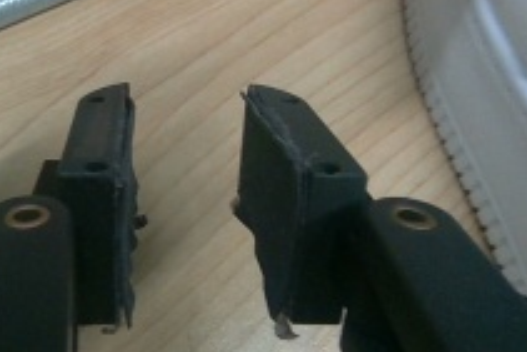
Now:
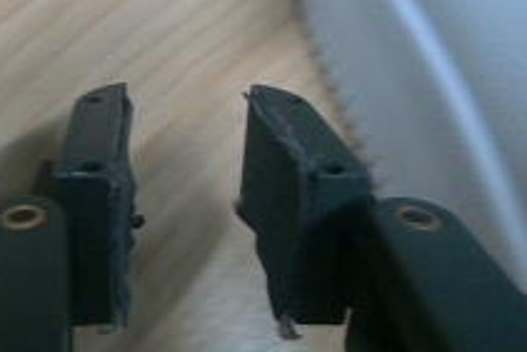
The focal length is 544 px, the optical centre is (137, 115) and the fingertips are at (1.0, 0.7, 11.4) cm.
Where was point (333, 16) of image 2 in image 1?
[453, 94]
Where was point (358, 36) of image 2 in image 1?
[480, 113]
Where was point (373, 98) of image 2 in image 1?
[490, 168]
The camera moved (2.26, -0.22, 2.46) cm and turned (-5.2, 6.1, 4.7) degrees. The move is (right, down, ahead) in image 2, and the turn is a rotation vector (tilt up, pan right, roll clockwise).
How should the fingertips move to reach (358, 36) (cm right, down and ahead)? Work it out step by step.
Same point in image 1: (480, 113)
Lens distortion: small
Corrected for the turn = (480, 113) rotated by (5.2, -6.1, -4.7) degrees = (403, 41)
Disparity in x = 403 - 358 = 45 px
Pixels from centre = 403 - 137 = 266 px
Depth = (focal length * move right - pixels from centre * move ahead) / disparity = (544 * 2.26 - 266 * 2.46) / 45 = (1229.44 - 654.36) / 45 = 575.08 / 45 = 12.8 cm
Right of the camera = (x - centre x) * depth / focal length = (358 - 137) * 12.8 / 544 = 5.2 cm
Down from the camera = (y - centre y) * depth / focal length = (36 - 115) * 12.8 / 544 = -1.9 cm
From the fingertips = (right, down, depth) - fingertips = (5.2, -1.9, 12.8) - (1.0, 0.7, 11.4) = (4.2, -2.6, 1.4) cm
Between the fingers? no
